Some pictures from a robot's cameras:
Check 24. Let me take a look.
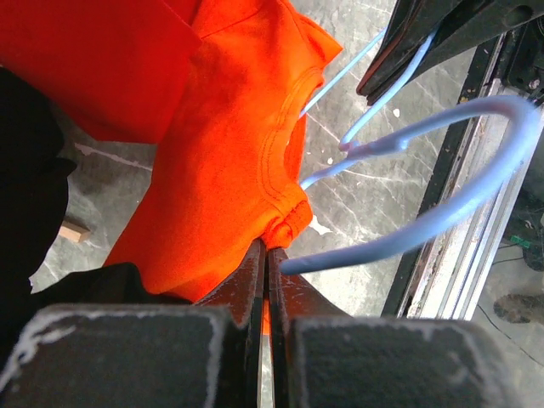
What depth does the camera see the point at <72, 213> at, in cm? About 39.6cm.
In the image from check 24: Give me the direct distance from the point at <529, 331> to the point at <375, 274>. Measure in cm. About 92.2cm.
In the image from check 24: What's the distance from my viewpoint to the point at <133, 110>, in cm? About 19.4cm.
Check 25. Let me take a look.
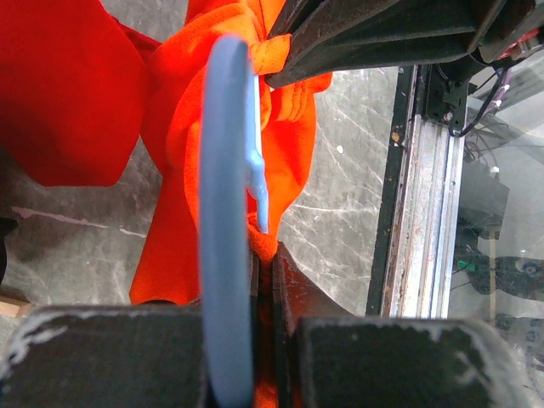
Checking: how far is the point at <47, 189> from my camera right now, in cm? About 36.7cm.
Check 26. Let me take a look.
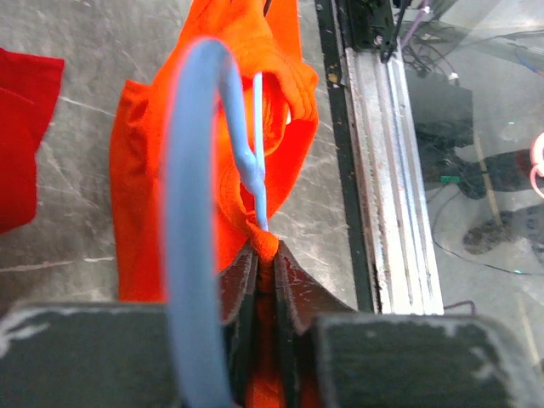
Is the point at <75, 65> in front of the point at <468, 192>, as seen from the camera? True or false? True.
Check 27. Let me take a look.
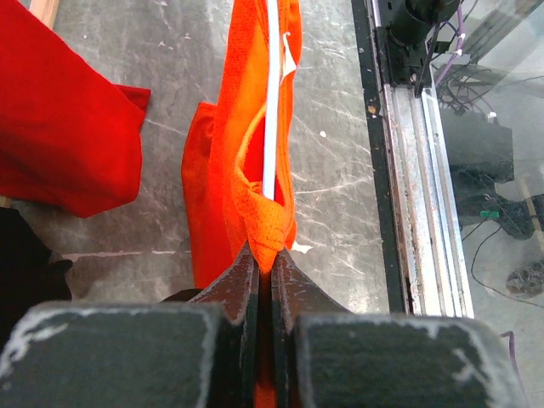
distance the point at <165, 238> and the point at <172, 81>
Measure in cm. About 24.0cm.
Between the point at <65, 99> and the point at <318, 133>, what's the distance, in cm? About 37.4cm.
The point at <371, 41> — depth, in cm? About 56.9cm.
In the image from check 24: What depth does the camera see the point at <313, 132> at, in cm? About 41.7cm.
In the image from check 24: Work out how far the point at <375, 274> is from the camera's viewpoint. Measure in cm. About 43.5cm.
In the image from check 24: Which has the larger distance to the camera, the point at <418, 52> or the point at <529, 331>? The point at <529, 331>.
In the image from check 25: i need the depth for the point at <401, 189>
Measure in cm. About 48.7cm.
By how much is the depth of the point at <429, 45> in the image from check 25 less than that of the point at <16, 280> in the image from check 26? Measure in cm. 24.2cm.
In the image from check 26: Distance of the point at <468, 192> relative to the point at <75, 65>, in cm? About 56.9cm.
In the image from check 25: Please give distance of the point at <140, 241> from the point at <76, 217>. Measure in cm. About 7.5cm.
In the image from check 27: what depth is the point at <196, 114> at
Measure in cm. About 45.4cm.
